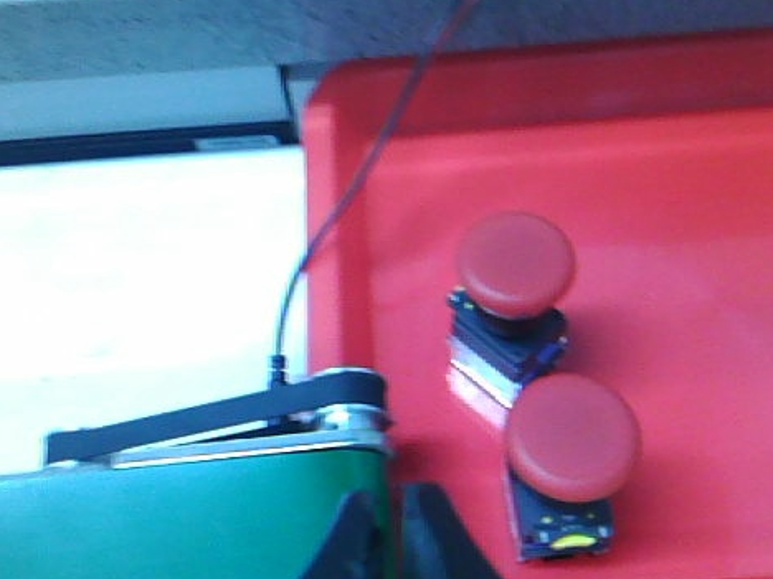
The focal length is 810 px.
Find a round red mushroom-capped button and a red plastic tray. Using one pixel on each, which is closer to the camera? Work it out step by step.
Round red mushroom-capped button: at (570, 434), depth: about 22.8 cm
Red plastic tray: at (729, 178), depth: about 36.4 cm
Compare the depths: 22.8 < 36.4
Closer to the camera: round red mushroom-capped button
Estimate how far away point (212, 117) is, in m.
0.390
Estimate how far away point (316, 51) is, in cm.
33.4
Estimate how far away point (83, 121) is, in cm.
38.6
